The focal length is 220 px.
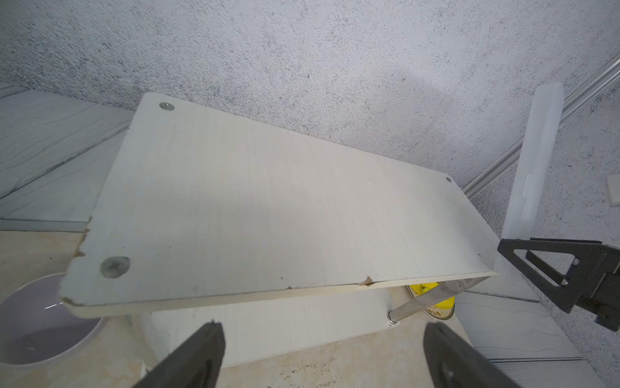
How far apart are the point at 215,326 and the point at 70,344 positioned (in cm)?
41.3

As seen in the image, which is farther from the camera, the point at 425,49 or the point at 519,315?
the point at 519,315

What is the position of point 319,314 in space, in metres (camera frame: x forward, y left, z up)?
(0.447, -0.004, -0.209)

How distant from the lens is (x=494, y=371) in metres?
0.06

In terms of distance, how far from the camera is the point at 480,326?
26.74 inches

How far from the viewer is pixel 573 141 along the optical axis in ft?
1.79

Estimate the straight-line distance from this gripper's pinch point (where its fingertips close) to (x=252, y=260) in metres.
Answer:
0.08

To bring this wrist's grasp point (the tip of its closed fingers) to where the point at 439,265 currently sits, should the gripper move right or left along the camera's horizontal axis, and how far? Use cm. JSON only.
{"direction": "right", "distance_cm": 13.5}

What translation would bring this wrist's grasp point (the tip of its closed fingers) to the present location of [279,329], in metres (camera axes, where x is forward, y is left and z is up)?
(0.302, 0.071, -0.161)

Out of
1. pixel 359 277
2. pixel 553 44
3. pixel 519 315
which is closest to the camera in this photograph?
pixel 359 277

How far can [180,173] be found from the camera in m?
0.17

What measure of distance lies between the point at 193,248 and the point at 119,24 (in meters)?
0.29

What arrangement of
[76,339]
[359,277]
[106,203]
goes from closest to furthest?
[106,203] < [359,277] < [76,339]

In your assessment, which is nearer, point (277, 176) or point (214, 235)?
point (214, 235)

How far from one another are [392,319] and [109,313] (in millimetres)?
522

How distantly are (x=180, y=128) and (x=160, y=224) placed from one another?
102 mm

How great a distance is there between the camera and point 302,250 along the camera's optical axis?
17.8 centimetres

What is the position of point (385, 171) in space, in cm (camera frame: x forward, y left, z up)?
(32.6, -10.2, 4.8)

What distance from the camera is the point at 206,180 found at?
0.18m

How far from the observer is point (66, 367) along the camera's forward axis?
0.31m

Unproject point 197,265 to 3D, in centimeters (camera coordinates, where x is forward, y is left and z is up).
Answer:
(13.7, 7.6, -3.5)

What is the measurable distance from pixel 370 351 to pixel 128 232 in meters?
0.55

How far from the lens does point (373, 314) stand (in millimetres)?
500

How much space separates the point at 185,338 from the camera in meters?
0.33

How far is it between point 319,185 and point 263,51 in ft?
0.68

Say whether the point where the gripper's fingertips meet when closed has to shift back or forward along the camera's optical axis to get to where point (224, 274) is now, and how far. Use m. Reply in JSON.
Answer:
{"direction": "forward", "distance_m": 0.045}

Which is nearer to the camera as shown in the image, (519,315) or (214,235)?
(214,235)
